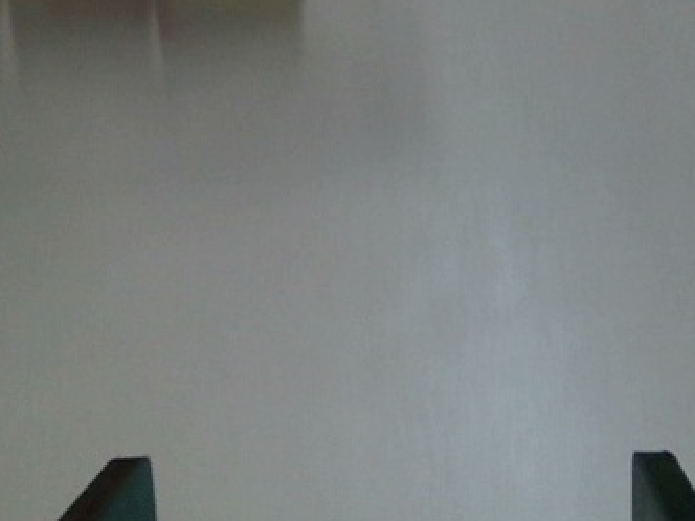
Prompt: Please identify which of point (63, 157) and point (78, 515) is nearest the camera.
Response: point (78, 515)

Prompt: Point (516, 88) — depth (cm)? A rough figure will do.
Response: 38 centimeters

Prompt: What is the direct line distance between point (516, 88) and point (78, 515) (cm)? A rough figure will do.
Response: 30 centimeters

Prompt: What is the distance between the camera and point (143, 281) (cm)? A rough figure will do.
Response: 41 centimeters

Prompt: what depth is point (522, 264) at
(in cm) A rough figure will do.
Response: 40 centimeters

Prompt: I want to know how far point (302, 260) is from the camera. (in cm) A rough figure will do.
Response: 40 centimeters

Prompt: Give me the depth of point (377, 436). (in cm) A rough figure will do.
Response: 42 centimeters

